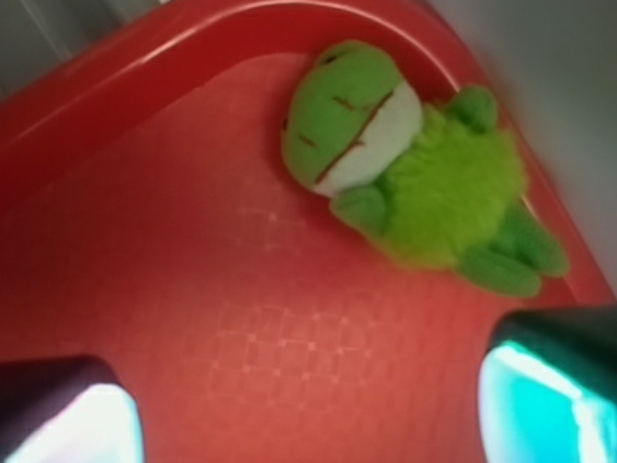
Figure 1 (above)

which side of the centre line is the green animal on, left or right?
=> right
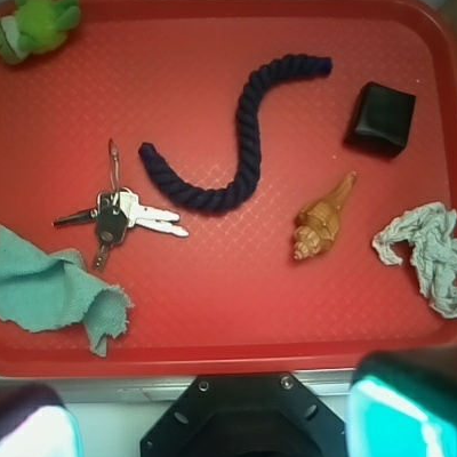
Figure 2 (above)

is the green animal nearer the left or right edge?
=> left
